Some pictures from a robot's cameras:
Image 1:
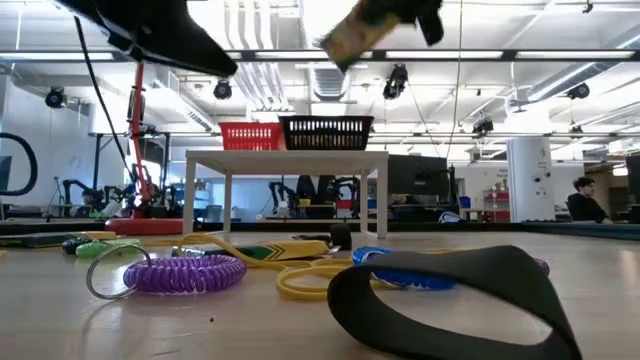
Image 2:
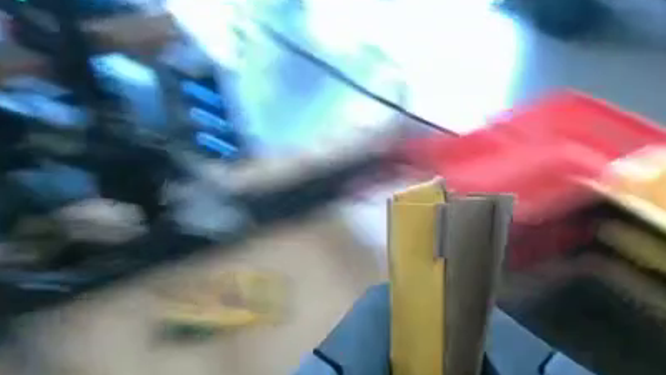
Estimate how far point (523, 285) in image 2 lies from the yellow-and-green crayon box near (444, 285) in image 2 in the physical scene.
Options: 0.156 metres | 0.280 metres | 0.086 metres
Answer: 0.280 metres
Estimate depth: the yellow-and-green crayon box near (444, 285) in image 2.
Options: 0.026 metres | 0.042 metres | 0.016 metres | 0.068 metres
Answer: 0.068 metres
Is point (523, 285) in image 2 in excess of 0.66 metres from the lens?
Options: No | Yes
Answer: No
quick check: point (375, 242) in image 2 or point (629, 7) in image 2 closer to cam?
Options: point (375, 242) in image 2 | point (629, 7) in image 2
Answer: point (375, 242) in image 2
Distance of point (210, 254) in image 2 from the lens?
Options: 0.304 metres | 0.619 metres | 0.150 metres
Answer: 0.619 metres
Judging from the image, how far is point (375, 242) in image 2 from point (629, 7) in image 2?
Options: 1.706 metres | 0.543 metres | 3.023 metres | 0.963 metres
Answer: 3.023 metres
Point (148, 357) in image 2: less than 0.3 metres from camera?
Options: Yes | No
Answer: No
